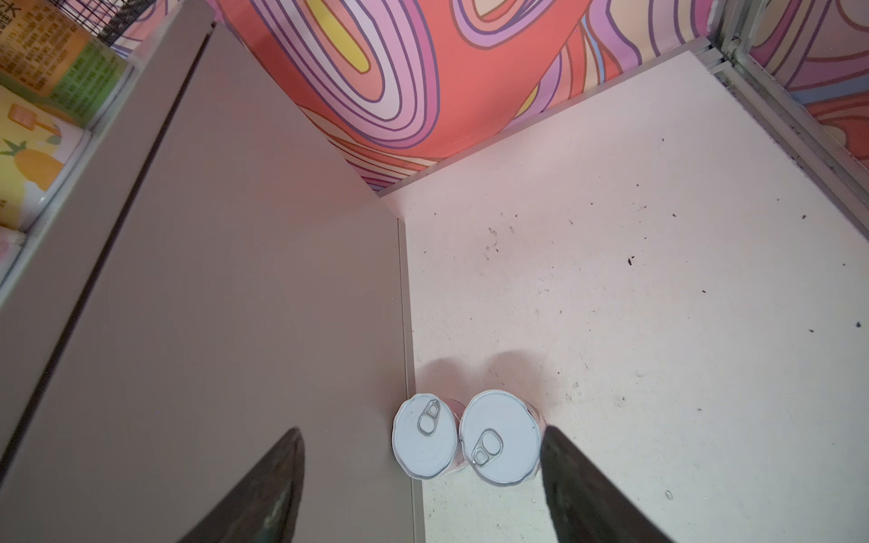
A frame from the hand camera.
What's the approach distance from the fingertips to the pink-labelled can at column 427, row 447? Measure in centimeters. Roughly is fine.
14 centimetres
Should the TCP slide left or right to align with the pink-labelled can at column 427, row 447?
Right
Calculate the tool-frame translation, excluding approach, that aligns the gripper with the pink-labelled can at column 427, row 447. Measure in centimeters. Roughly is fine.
1 centimetre to the right and 20 centimetres down
